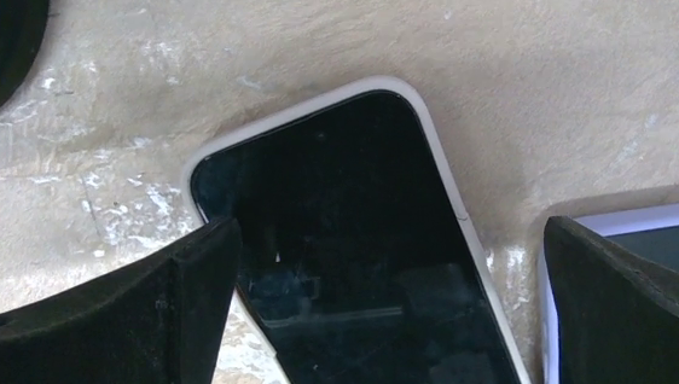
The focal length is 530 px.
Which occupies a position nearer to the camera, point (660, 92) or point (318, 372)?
point (660, 92)

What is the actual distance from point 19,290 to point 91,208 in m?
0.040

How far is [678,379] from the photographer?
75 mm

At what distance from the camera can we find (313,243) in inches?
6.29

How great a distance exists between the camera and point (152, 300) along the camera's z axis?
10.1cm

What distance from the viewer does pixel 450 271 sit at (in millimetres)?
159

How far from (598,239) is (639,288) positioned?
0.029m

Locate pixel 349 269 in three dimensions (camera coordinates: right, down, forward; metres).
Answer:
(0.003, 0.024, 0.162)

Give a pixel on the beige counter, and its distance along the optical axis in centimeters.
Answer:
(602, 18), 14.3 centimeters

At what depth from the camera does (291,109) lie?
0.150 m

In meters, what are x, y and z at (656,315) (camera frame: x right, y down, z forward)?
(0.052, 0.020, 0.081)

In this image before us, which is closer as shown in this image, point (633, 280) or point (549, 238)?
point (633, 280)

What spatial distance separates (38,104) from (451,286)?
135 mm

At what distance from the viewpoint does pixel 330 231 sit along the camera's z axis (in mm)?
158

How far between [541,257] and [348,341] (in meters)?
0.068

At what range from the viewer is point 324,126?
14.8 centimetres

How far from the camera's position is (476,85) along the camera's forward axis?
15.2cm

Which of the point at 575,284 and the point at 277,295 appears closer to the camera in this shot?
the point at 575,284
